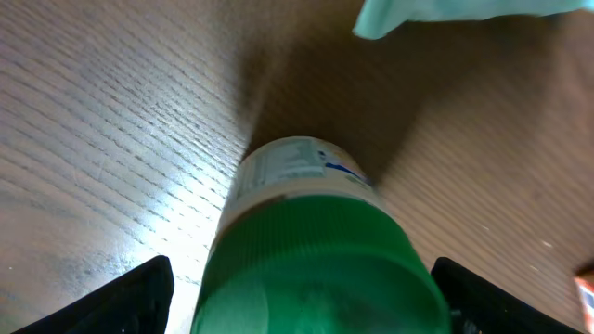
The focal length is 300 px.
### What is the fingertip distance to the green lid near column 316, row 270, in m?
0.032 m

